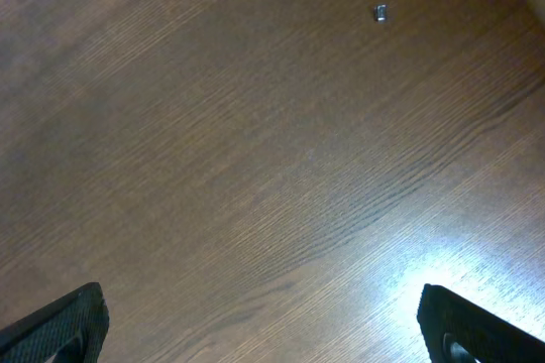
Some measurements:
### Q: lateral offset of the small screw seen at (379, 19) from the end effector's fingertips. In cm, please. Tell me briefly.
About 11.4 cm right.

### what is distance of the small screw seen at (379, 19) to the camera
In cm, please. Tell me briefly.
Depth: 33.0 cm.

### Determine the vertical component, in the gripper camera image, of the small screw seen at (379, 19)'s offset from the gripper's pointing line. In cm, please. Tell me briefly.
Roughly 8.3 cm up.

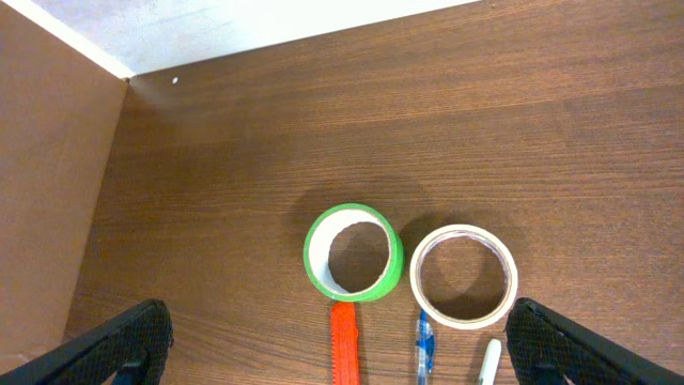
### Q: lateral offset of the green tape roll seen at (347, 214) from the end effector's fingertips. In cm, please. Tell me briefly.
About 0.6 cm right.

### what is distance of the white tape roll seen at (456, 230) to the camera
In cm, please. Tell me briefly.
Depth: 32.4 cm.

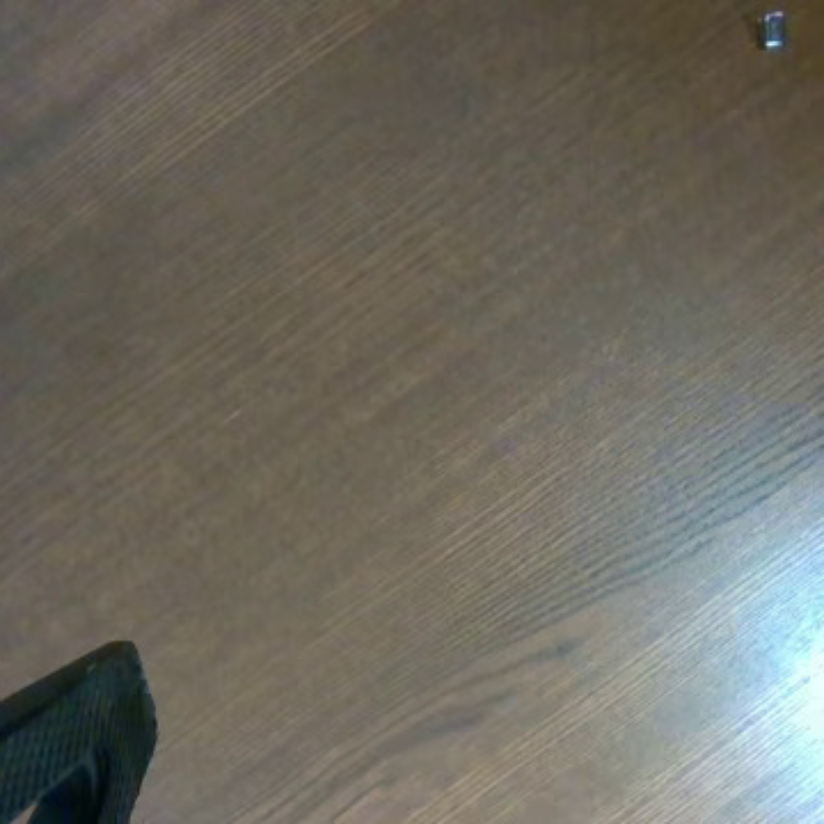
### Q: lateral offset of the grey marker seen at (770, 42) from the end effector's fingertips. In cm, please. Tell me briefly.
About 11.7 cm right.

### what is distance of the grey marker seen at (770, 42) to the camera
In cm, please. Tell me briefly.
Depth: 34.0 cm.

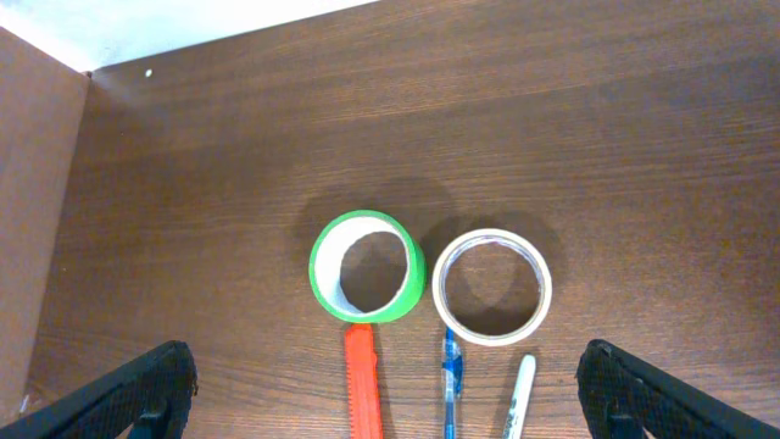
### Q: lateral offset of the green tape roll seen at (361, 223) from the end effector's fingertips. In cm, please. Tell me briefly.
About 2.5 cm left.

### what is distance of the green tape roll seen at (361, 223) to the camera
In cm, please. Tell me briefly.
Depth: 34.5 cm.

